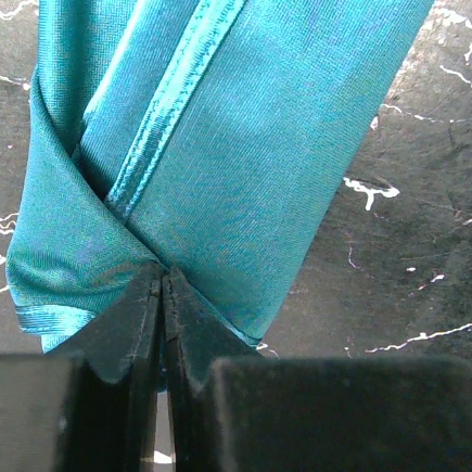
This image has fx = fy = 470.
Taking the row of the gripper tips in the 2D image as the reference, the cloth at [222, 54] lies above it.
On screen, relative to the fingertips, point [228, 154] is higher.
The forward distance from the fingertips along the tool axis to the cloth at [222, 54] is 2.2 cm.
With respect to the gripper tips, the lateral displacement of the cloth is 1.6 cm right.
